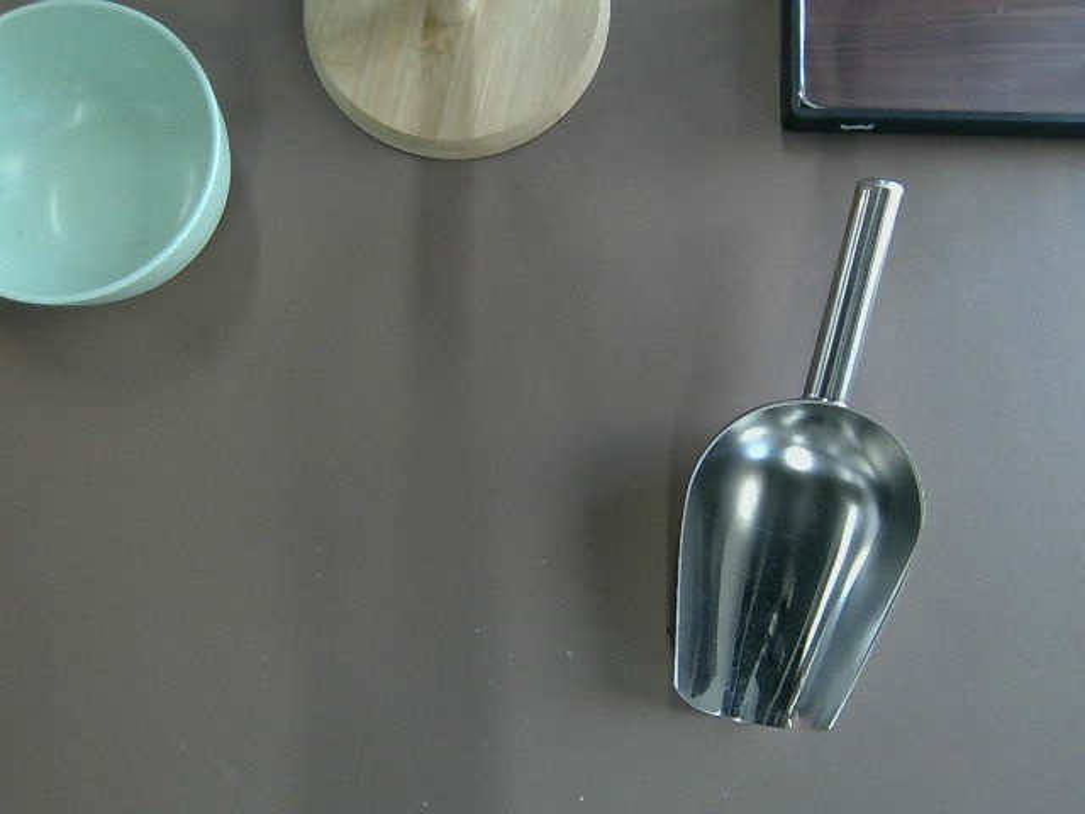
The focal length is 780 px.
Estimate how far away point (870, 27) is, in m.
0.382
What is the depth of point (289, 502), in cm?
36.8
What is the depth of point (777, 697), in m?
0.339
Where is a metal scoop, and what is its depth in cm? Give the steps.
Position in the image: (797, 562)
Edges: (750, 722), (886, 179)
Size in pixels = √((886 − 750)² + (722 − 179)²) = 560 px
Physical size ≈ 23.7 cm
Distance from the camera = focal length × physical size / size in pixels = 780 × 23.7 / 560 = 33.0 cm
